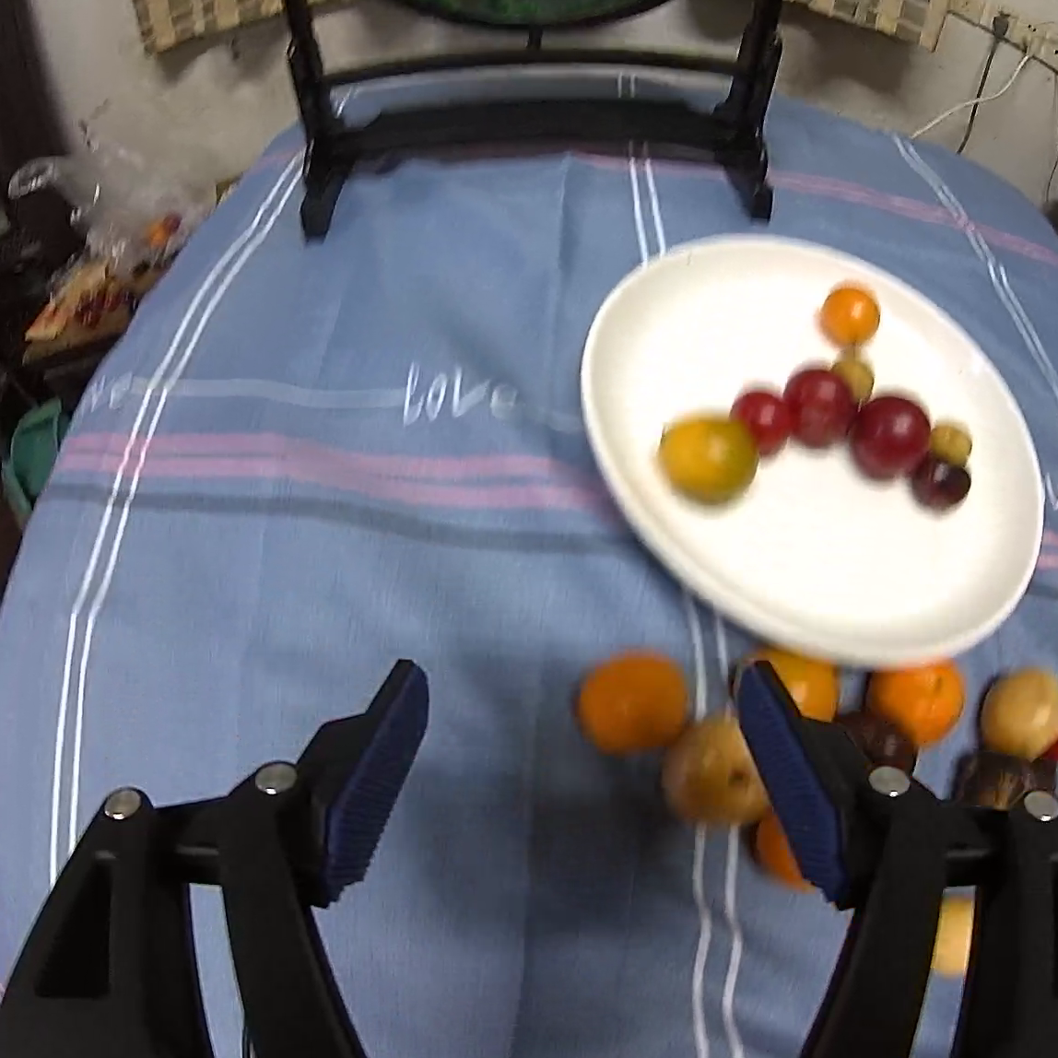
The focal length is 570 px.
Question: Which way do you tap the yellow-green fruit located at (x=706, y=452), left or right in this view, to open the gap between it and the orange fruit located at (x=921, y=702)?
Answer: left

Question: The arm nudges the orange fruit located at (x=921, y=702) directly toward the yellow-green fruit located at (x=706, y=452). In which image direction does the orange fruit located at (x=921, y=702) move, left or right?
Answer: left

Question: Suppose the image is a map with north at the bottom. Is the orange fruit located at (x=921, y=702) north of the yellow-green fruit located at (x=706, y=452)?
Answer: yes

Question: If one sentence says the black frame stand located at (x=726, y=133) is not left of centre and another says the black frame stand located at (x=726, y=133) is not right of centre, which sentence is correct, the first or the second?
Answer: the first

Question: Which way, right or left, is the correct direction to pan the camera to centre the black frame stand located at (x=726, y=133)?
Answer: right

